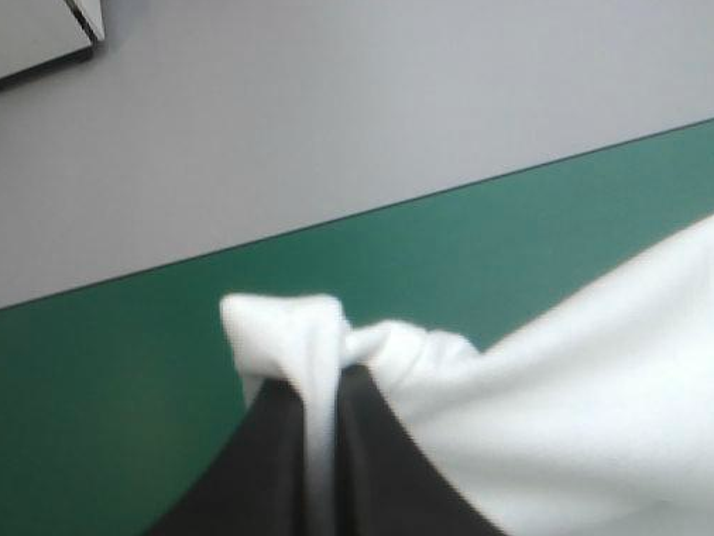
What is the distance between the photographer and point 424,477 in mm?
84

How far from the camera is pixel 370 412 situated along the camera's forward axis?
3.89 inches

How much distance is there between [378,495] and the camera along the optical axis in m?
0.079

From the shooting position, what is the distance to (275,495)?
79 millimetres

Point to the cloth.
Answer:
(337, 351)

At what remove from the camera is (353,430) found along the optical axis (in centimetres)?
9.4

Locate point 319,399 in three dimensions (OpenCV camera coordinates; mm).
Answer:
(-6, 20, 107)

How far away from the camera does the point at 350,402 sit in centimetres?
10.1

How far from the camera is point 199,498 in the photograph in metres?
0.079

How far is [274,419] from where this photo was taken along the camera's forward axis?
0.096 metres
